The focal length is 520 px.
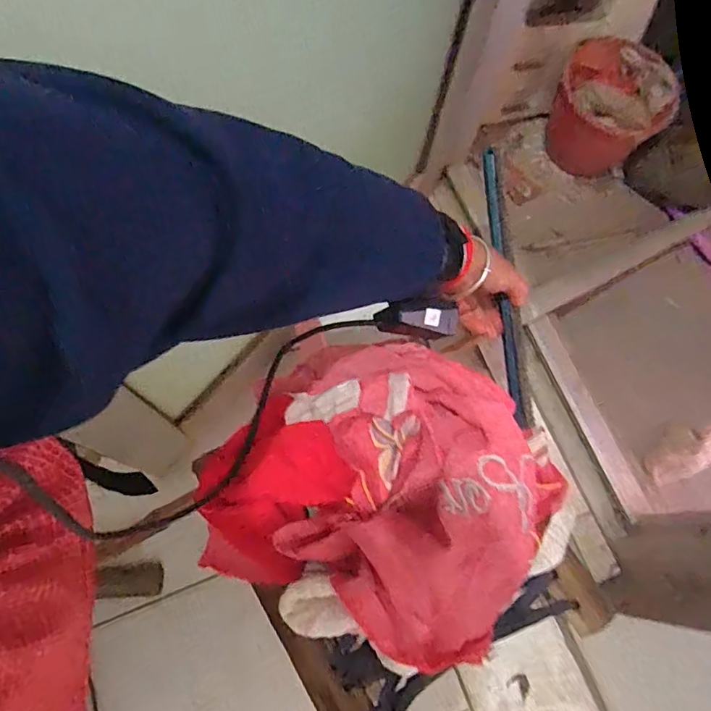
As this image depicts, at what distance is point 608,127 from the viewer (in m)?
0.89

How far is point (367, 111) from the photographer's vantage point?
1.991 ft

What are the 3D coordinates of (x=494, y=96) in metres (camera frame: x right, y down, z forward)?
(0.218, -0.405, 0.809)

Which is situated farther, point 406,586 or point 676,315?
point 676,315

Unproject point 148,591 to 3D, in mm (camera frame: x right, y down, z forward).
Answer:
(-251, 285, 624)

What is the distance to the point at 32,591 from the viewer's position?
315 mm

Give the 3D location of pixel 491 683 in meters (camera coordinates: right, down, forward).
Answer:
(0.162, 0.391, 0.616)

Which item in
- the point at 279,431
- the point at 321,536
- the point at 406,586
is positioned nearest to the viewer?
the point at 406,586

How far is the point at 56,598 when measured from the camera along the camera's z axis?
0.33 metres

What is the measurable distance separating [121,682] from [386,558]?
1.556 feet

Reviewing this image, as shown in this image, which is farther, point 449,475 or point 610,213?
point 610,213

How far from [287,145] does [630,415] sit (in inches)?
30.36

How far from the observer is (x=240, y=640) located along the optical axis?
0.62 metres

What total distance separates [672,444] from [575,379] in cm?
21.7

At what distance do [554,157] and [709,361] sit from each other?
46.3 cm

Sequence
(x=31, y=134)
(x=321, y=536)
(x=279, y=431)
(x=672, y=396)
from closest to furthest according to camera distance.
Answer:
(x=31, y=134) → (x=321, y=536) → (x=279, y=431) → (x=672, y=396)

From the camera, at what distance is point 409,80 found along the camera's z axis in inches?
23.26

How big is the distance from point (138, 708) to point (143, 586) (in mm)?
130

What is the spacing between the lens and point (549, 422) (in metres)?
0.74

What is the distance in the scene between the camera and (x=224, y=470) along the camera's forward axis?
0.41m

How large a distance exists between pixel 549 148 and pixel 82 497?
96.0cm

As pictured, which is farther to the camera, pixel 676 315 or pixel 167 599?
pixel 676 315

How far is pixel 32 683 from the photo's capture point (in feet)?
1.01
